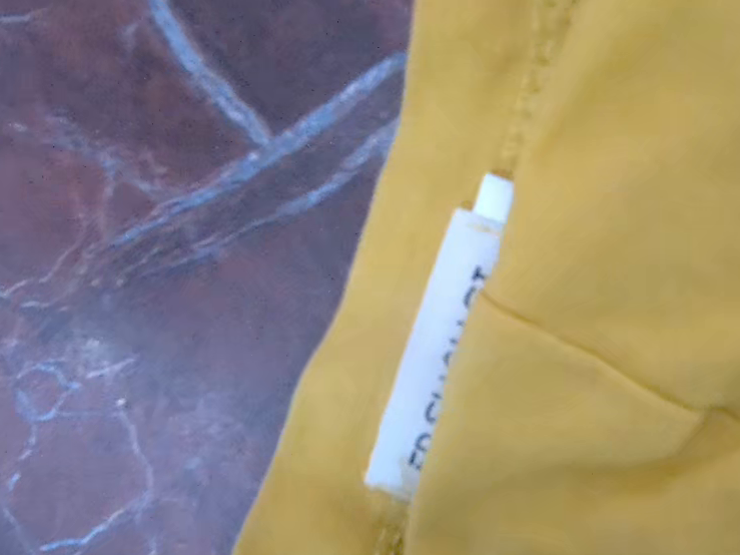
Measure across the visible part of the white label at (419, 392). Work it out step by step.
Physical size ≈ 3.9 cm
Edge pixels: (385, 490), (481, 215)
Apparent size = sqrt((481 - 385)^2 + (490 - 215)^2) = 291 px
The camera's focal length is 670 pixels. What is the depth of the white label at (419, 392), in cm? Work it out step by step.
Depth = focal length * physical size / apparent size = 670 * 3.9 / 291 = 9.0 cm
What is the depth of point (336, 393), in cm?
9.8
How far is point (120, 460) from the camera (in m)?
0.12
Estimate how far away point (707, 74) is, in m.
0.08
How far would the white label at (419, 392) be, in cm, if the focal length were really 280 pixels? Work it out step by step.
Depth = focal length * physical size / apparent size = 280 * 3.9 / 291 = 3.8 cm
